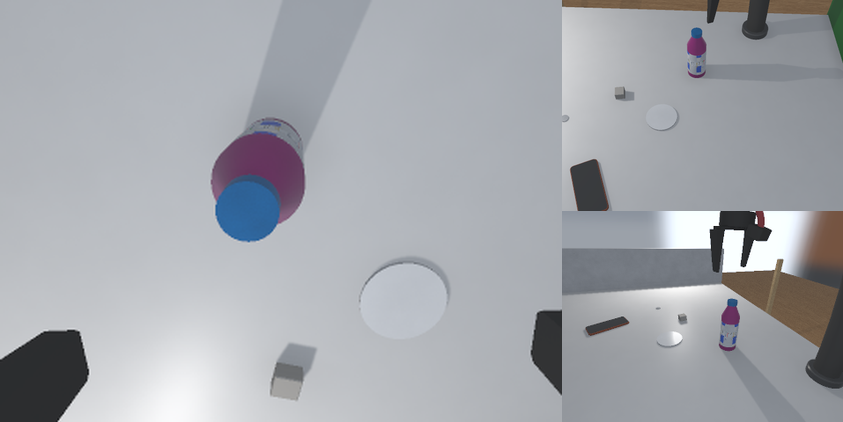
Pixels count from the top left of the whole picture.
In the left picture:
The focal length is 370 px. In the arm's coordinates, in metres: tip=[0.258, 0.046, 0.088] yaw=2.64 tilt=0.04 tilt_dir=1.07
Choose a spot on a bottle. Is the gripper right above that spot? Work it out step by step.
Bottle: pixel (253, 194)
Where the gripper would land: (302, 184)
Error right in the image: about -0.023 m
Error up in the image: about 0.009 m, after correcting for the viewing angle (in raw pixels, the point is below the landing spot)
Image right, in the arm's axes = (cos(yaw), sin(yaw)) = (cos(2.64), sin(2.64)) = (-0.877, 0.481)
Image up, in the arm's axes = (-sin(yaw), cos(yaw)) = (-0.481, -0.877)
Move = error right * image right + error up * image up = -0.023 * (-0.877, 0.481) + 0.009 * (-0.481, -0.877) = (0.016, -0.019) m
Target = tip + move = (0.258, 0.046) + (0.016, -0.019) = (0.274, 0.027) m
Length of the move = sqrt(0.016^2 + (-0.019)^2) = 0.025 m
Lined up (within 0.02 m)? 0.025 >= 0.02, so no
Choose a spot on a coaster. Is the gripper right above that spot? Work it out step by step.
Coaster: pixel (403, 300)
Where the gripper would land: (302, 184)
Error right in the image: about 0.096 m
Error up in the image: about -0.157 m
Image right, in the arm's axes = (cos(yaw), sin(yaw)) = (cos(2.64), sin(2.64)) = (-0.877, 0.481)
Image up, in the arm's axes = (-sin(yaw), cos(yaw)) = (-0.481, -0.877)
Move = error right * image right + error up * image up = 0.096 * (-0.877, 0.481) + (-0.157) * (-0.481, -0.877) = (-0.009, 0.184) m
Target = tip + move = (0.258, 0.046) + (-0.009, 0.184) = (0.249, 0.230) m
Length of the move = sqrt((-0.009)^2 + 0.184^2) = 0.184 m
Lined up (within 0.02 m)? 0.184 >= 0.02, so no
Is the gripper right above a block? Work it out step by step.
Block: pixel (286, 381)
Where the gripper would land: (302, 184)
Error right in the image: about -0.025 m
Error up in the image: about -0.235 m
Image right, in the arm's axes = (cos(yaw), sin(yaw)) = (cos(2.64), sin(2.64)) = (-0.877, 0.481)
Image up, in the arm's axes = (-sin(yaw), cos(yaw)) = (-0.481, -0.877)
Move = error right * image right + error up * image up = -0.025 * (-0.877, 0.481) + (-0.235) * (-0.481, -0.877) = (0.135, 0.194) m
Target = tip + move = (0.258, 0.046) + (0.135, 0.194) = (0.393, 0.240) m
Length of the move = sqrt(0.135^2 + 0.194^2) = 0.236 m
Lined up (within 0.02 m)? 0.236 >= 0.02, so no
